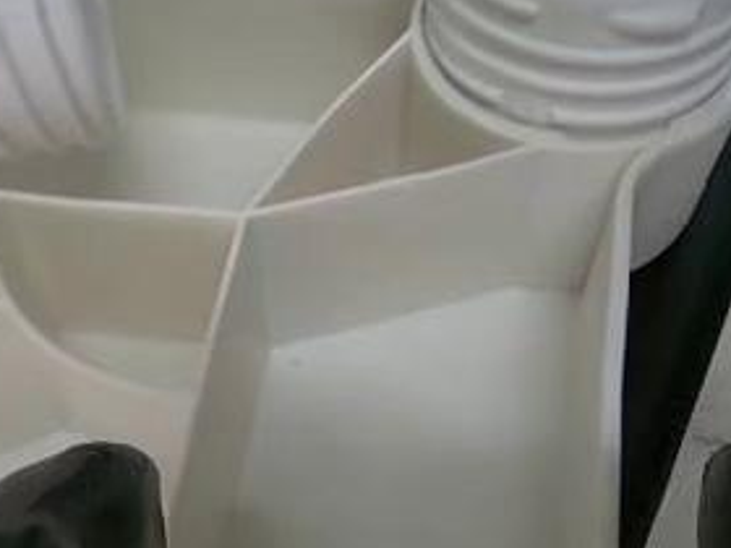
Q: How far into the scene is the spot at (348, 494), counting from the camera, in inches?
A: Around 6.5 in
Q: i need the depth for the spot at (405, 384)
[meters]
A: Around 0.177 m
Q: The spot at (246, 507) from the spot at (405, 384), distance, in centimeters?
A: Around 3.3 cm
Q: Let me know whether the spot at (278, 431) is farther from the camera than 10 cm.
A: Yes
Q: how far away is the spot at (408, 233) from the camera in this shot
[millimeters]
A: Around 174 mm
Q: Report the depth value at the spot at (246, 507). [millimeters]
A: Around 165 mm
